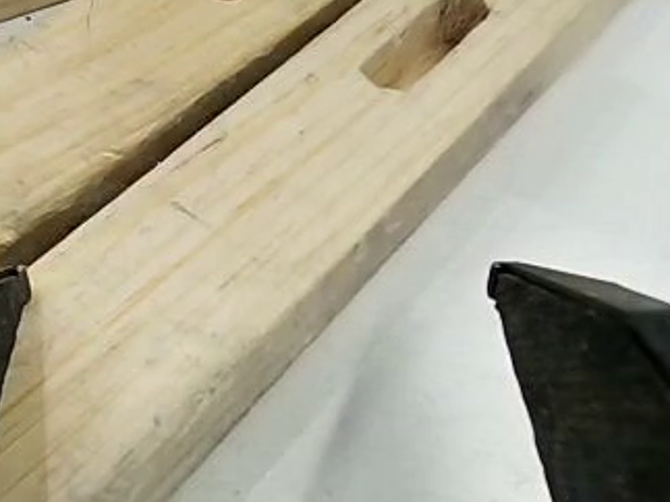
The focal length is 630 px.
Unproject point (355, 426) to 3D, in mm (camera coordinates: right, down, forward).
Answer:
(3, 31, 112)

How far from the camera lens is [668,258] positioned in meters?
0.14

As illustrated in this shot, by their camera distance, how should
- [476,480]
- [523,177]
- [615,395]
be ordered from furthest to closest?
1. [523,177]
2. [476,480]
3. [615,395]

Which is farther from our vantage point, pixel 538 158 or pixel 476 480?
pixel 538 158

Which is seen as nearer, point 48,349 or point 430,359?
point 48,349

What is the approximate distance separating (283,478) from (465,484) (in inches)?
1.22

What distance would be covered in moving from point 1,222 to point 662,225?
0.419 ft

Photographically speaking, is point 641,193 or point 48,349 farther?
point 641,193

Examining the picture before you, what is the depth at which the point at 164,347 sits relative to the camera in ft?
0.30

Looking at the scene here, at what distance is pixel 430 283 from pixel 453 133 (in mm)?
29

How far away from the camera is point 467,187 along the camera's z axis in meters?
0.14

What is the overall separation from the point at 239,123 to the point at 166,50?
2.2 cm

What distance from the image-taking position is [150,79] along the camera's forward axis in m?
0.11

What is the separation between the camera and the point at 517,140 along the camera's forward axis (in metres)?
0.14

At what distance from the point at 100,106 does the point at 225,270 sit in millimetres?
40

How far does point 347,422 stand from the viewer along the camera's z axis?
11.2 cm

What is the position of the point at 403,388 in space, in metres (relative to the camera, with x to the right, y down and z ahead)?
(0.012, 0.025, 0.116)

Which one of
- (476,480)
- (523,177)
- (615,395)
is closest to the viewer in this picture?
(615,395)

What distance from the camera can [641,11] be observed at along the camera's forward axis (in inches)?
6.62

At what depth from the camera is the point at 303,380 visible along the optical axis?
114mm

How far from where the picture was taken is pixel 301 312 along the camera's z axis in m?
0.10

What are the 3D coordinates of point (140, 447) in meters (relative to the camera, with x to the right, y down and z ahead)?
(-0.027, 0.027, 0.086)
